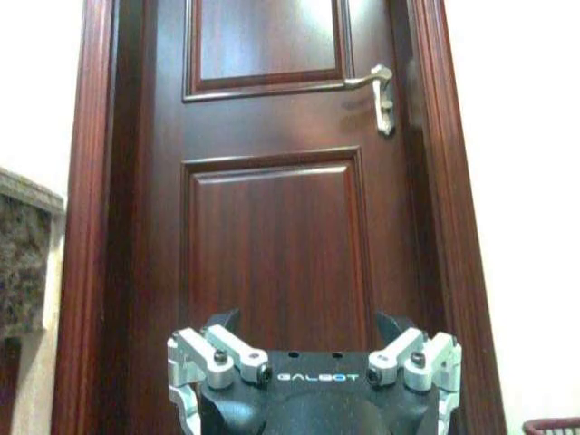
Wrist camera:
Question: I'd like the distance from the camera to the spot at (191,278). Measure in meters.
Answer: roughly 0.677 m

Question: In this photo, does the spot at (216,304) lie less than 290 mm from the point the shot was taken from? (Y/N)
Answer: N

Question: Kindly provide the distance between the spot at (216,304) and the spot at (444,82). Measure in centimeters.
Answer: roughly 61.9 cm

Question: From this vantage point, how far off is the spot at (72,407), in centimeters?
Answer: roughly 53.0 cm

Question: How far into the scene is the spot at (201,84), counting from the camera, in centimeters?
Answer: roughly 75.9 cm

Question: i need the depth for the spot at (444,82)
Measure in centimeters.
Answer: roughly 62.7 cm

